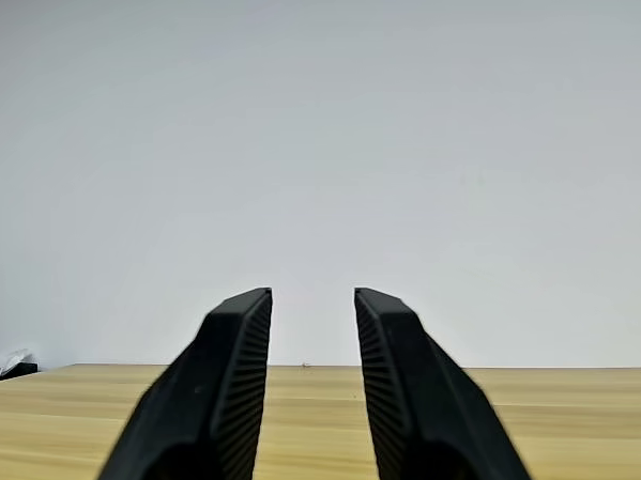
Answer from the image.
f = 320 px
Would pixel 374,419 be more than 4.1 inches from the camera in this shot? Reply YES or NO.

NO

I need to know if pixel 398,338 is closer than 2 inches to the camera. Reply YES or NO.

NO

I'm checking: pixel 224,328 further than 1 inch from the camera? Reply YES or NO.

YES

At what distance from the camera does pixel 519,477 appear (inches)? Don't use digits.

Two inches

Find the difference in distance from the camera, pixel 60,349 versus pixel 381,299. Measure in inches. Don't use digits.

Twenty-seven inches

